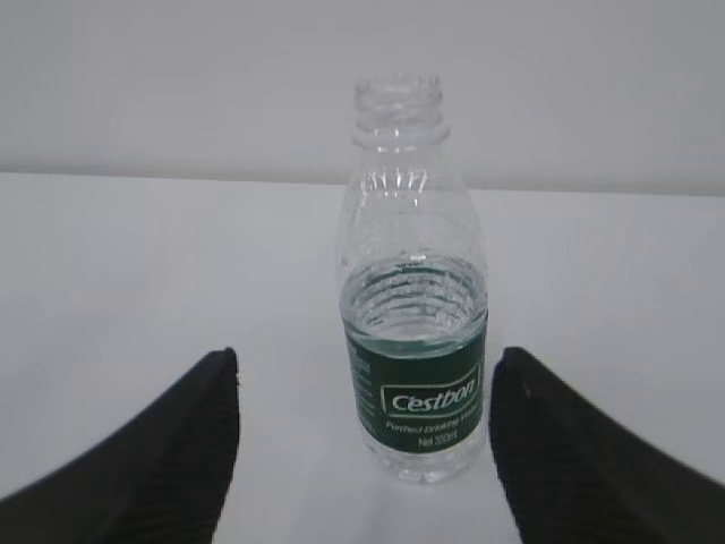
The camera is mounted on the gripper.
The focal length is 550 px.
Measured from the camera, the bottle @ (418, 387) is 21 centimeters away.
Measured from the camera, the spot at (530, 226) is 43 centimeters away.
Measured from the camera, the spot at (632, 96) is 43 centimeters away.
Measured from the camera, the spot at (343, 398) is 30 centimeters away.
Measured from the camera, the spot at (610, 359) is 30 centimeters away.
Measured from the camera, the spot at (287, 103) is 51 centimeters away.
